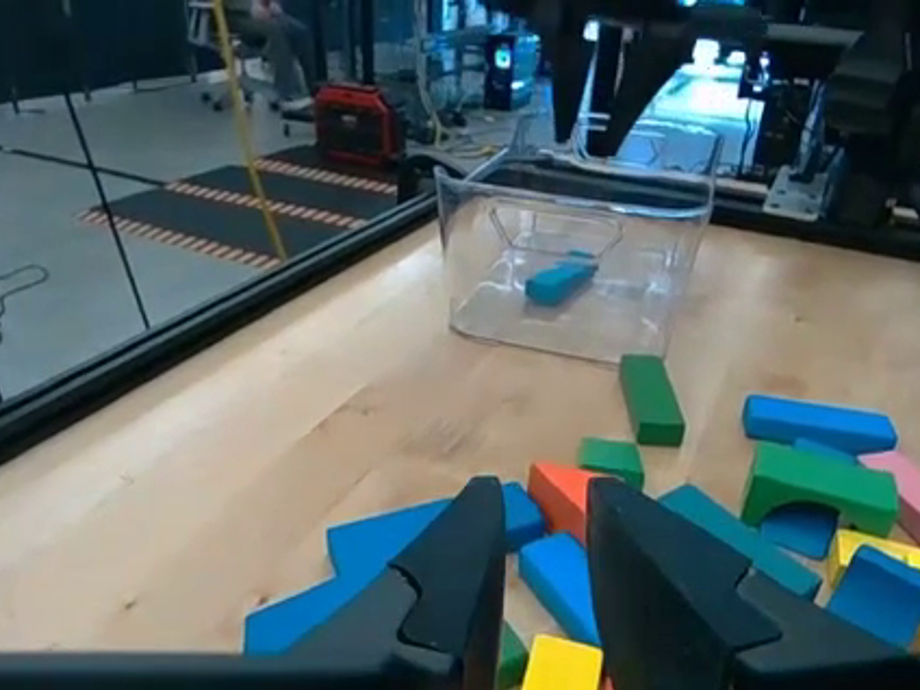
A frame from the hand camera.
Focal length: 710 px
- If only the right half of the picture were kept, would the long blue block seen at (849, 430) be cropped out?
= no
- Suppose you trimmed away the right half of the picture. Would most of the long blue block seen at (849, 430) remain?
= no
